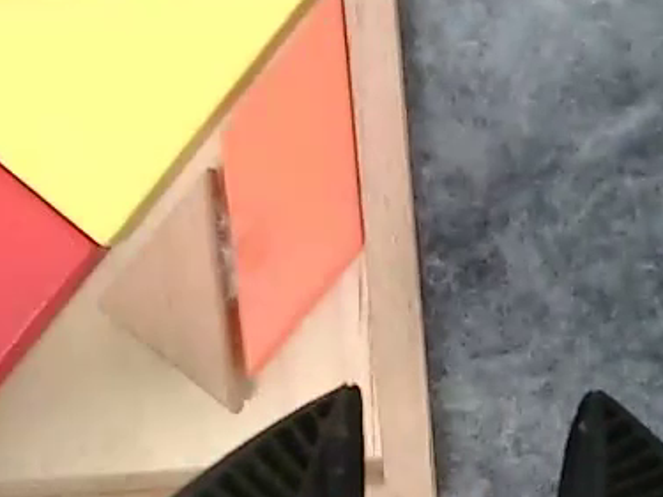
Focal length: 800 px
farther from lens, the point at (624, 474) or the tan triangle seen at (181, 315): the tan triangle seen at (181, 315)
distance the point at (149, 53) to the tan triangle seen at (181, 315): 5.2 cm
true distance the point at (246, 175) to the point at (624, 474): 9.4 cm
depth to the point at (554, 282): 16.4 cm
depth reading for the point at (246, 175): 16.4 cm
